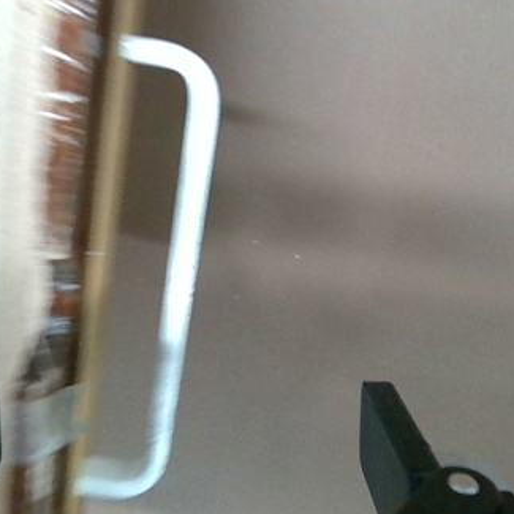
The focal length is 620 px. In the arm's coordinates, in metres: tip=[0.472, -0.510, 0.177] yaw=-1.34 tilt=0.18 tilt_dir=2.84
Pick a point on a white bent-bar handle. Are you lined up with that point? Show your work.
White bent-bar handle: at (109, 476)
Going straight down, the gripper lands at: (234, 199)
Gap right in the image ≈ -0.036 m
Gap up in the image ≈ -0.062 m
Image right, in the arm's axes = (cos(yaw), sin(yaw)) = (cos(-1.34), sin(-1.34)) = (0.229, -0.973)
Image up, in the arm's axes = (-sin(yaw), cos(yaw)) = (0.973, 0.229)
Move = gap right × image right + gap up × image up = -0.036 × (0.229, -0.973) + (-0.062) × (0.973, 0.229) = (-0.069, 0.021) m
New position = tip + move = (0.472, -0.510) + (-0.069, 0.021) = (0.403, -0.489) m
Length of the move = √((-0.069)² + 0.021²) = 0.072 m
Lined up (within 0.02 m)? 0.072 ≥ 0.02, so no
